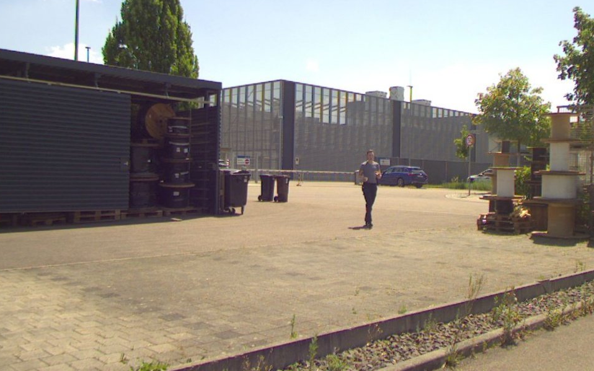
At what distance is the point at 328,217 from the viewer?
53.1ft

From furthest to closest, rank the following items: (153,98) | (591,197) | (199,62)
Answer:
(199,62) > (153,98) > (591,197)

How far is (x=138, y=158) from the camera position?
15.7 m

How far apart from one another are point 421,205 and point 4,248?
1517 centimetres

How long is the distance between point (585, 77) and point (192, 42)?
1638cm

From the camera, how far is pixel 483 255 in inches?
388

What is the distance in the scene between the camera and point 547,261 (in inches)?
378

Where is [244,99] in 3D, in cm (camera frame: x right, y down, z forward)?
(-515, -815, 5996)

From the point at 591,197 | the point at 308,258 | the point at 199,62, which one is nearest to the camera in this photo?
the point at 308,258

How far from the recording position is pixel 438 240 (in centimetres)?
1194

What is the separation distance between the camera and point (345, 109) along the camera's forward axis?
62234mm

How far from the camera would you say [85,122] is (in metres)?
14.1

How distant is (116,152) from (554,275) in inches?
410

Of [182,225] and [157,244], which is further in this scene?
[182,225]

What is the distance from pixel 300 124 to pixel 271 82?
474 centimetres

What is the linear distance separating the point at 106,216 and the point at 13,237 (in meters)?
4.28

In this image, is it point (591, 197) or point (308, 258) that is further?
point (591, 197)

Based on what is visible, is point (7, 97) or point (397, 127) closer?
point (7, 97)

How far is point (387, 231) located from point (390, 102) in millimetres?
56025

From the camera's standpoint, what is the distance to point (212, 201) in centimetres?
1712

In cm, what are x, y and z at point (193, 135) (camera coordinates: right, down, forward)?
(-304, -139, 1782)

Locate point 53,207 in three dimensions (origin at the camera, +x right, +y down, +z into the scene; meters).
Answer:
(-5.43, 0.47, 13.56)

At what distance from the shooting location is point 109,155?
14.5 meters
